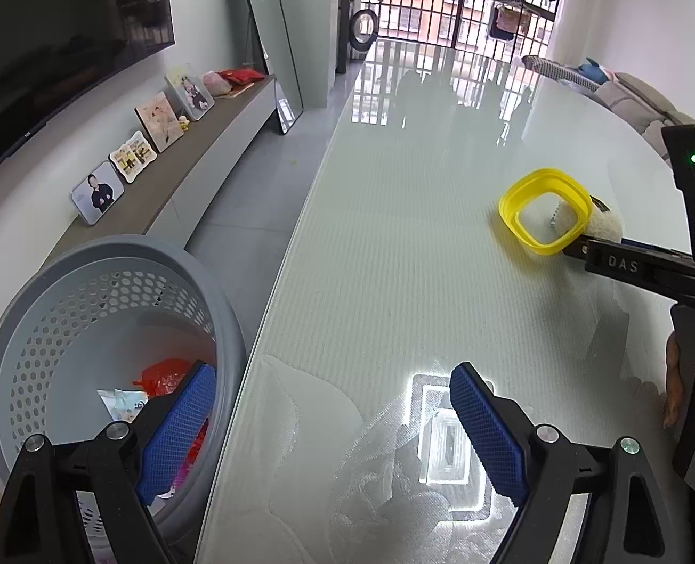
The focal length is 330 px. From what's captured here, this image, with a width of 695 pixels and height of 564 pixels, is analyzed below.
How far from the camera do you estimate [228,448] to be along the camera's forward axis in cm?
13.2

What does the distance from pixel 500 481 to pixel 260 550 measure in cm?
10.6

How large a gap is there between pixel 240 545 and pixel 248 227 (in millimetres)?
1247

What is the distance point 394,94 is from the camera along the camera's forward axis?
1.338 feet

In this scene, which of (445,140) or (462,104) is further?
(462,104)

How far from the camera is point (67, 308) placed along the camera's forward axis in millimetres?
234

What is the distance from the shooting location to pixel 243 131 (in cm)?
121.2

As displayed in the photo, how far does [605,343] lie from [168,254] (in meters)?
0.332

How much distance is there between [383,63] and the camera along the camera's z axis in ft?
1.717

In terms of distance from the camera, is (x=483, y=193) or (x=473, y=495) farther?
(x=483, y=193)

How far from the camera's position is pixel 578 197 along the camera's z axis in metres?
0.192

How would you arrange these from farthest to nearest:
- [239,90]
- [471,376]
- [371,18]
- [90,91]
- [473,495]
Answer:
1. [371,18]
2. [239,90]
3. [90,91]
4. [473,495]
5. [471,376]

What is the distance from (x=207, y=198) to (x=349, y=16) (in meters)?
2.397

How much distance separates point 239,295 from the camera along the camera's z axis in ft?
3.447

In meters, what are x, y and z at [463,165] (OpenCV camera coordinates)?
(0.115, -0.113, 0.295)

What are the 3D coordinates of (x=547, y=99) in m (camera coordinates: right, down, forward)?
(0.450, -0.399, 0.545)

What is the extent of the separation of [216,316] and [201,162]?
919 millimetres

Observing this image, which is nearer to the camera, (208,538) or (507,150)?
(208,538)

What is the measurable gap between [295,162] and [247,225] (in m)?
0.508

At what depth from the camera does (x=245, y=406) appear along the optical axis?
14.6 centimetres

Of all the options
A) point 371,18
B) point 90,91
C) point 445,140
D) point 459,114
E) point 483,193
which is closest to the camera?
point 483,193

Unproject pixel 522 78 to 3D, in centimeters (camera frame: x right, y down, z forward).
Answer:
(46.3, -52.6, 64.4)

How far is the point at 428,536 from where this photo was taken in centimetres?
11.2
